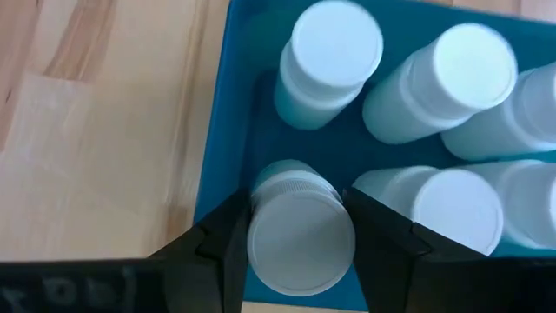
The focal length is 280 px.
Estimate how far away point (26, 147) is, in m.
0.164
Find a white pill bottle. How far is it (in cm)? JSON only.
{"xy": [299, 235], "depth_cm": 8.9}
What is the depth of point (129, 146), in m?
0.168
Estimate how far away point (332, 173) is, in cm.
17.3
